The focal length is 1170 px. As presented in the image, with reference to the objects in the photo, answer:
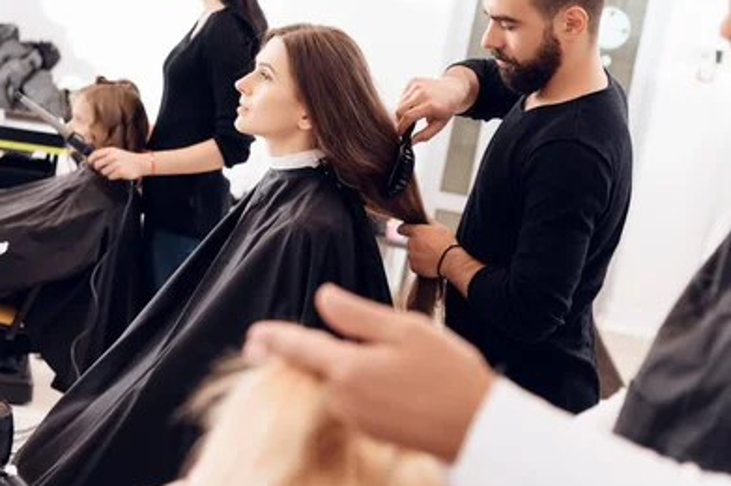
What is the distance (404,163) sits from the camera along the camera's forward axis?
2.25 m

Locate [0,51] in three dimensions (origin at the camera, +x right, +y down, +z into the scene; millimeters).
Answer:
(-1798, -948, 5869)

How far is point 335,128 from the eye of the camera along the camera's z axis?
90.1 inches

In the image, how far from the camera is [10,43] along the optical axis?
5916 millimetres

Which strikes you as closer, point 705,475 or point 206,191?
point 705,475

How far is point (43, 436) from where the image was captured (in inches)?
83.6

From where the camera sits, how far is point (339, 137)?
89.7 inches

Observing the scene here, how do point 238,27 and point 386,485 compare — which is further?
point 238,27

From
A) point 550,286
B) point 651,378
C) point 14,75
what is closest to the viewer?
point 651,378

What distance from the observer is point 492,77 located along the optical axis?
7.34 ft

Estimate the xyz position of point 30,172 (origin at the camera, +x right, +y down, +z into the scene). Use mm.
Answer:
(-1169, -246, 4164)

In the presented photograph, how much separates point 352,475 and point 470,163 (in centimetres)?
585

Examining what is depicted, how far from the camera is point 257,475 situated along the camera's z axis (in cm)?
86

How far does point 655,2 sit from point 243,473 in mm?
5892

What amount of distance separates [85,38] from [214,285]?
4.29 m

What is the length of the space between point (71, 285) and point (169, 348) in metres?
1.26

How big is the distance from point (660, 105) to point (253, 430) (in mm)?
5832

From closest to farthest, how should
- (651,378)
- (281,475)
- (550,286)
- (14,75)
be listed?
(281,475), (651,378), (550,286), (14,75)

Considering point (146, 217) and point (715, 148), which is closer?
point (146, 217)

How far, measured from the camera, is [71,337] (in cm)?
321

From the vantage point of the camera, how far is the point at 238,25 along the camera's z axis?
3016mm

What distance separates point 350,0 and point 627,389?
5353 millimetres

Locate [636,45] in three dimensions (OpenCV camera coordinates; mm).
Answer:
(1489, -1084, 6360)
